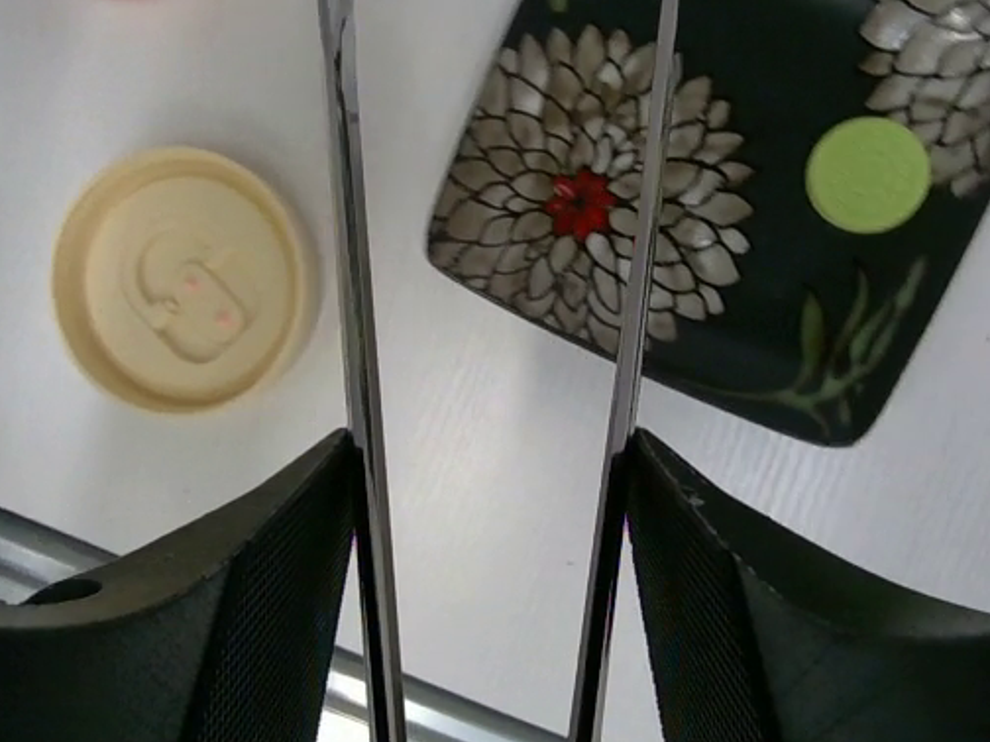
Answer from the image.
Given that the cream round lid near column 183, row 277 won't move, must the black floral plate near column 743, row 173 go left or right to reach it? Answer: Left
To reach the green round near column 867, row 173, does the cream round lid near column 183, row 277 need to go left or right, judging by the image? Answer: Right
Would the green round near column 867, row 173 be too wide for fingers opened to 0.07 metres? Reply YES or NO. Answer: NO
